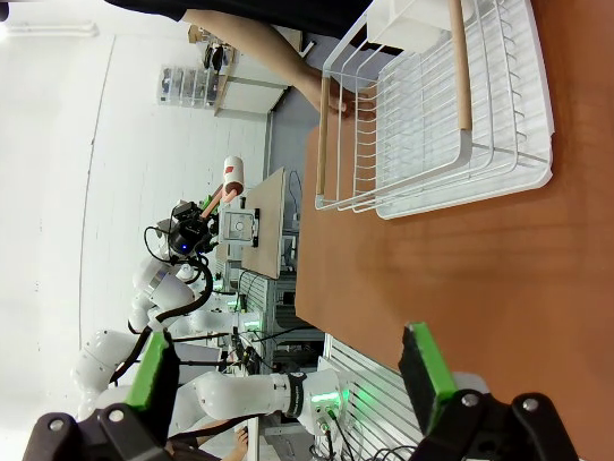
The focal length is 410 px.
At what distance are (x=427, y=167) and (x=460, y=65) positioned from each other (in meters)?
0.322

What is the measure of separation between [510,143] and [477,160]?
0.229 feet

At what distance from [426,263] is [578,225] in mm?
298

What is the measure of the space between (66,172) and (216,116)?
5.224 feet

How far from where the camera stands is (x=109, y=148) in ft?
11.568

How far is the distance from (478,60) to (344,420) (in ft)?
2.733

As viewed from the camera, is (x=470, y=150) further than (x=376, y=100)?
No

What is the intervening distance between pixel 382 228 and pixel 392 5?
43.6cm

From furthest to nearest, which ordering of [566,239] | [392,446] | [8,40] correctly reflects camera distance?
[8,40] > [392,446] > [566,239]

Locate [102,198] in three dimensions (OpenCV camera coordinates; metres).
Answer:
(-1.896, -0.299, 3.481)

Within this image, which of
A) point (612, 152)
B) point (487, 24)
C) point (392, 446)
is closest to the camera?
point (612, 152)

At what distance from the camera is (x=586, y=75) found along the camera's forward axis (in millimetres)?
359

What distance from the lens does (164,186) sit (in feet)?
12.211

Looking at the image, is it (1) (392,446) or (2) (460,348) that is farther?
(1) (392,446)

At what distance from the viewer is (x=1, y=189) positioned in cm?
307.4

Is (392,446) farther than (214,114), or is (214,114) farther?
(214,114)

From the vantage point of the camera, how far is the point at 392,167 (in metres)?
0.781

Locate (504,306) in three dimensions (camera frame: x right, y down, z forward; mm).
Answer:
(250, 95, 472)

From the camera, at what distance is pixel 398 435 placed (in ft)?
2.375

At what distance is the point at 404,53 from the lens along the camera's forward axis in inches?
29.21

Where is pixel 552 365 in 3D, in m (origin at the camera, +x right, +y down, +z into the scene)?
(0.275, 0.150, 0.385)

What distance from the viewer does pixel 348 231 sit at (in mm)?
964

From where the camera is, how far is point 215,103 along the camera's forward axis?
3765 mm
